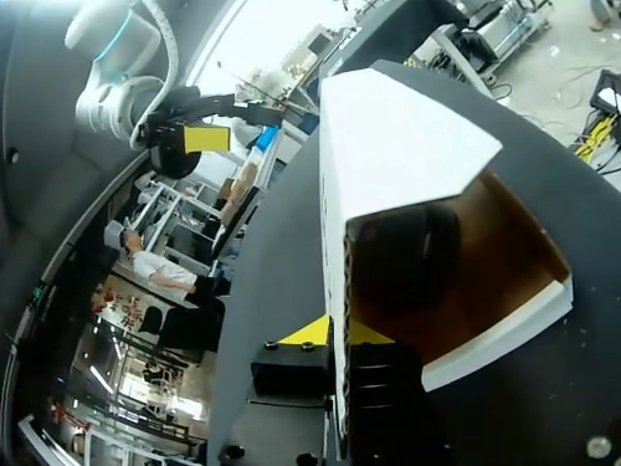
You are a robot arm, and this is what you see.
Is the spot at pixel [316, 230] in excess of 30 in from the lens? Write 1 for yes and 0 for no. 0
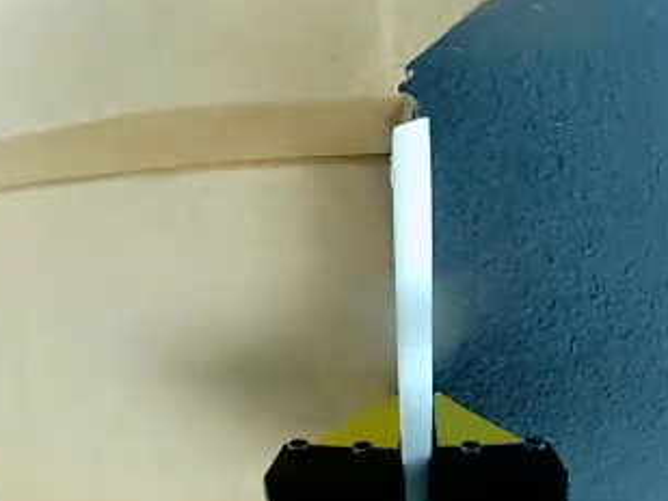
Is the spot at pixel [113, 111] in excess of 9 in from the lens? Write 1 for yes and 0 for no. 0
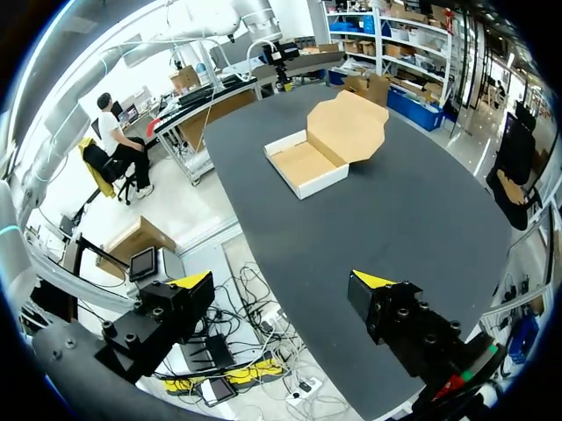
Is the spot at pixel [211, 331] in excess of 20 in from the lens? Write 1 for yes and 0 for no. 1
